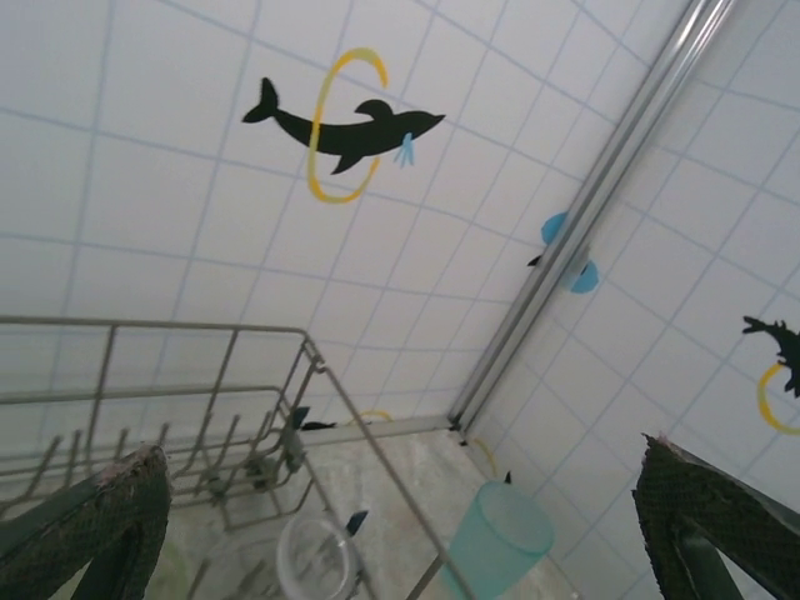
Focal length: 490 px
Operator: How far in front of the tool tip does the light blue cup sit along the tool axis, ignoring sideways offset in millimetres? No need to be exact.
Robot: About 203 mm.
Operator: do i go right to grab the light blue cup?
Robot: Yes.
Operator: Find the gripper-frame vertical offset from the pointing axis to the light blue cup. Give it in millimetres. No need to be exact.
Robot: 289 mm down.
